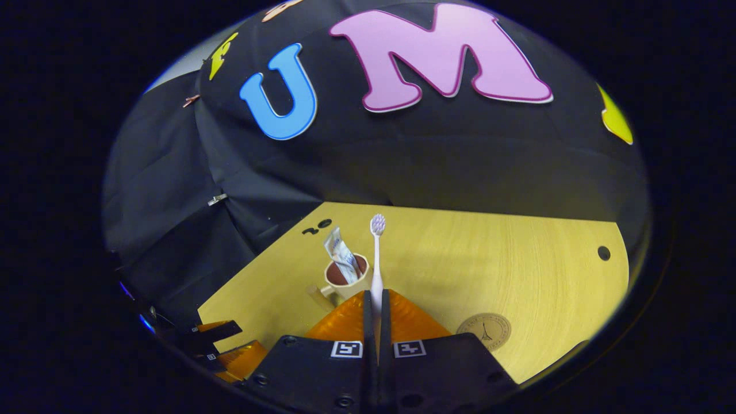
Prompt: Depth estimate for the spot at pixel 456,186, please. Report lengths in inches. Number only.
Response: 15.9

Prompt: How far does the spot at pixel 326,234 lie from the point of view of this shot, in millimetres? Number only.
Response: 548

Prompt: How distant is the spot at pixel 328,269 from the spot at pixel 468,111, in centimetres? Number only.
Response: 40.2

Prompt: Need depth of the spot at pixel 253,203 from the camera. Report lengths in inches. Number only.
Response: 30.4

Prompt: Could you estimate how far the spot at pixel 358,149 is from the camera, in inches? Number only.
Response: 17.1

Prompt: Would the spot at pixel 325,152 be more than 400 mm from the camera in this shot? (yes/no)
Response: yes

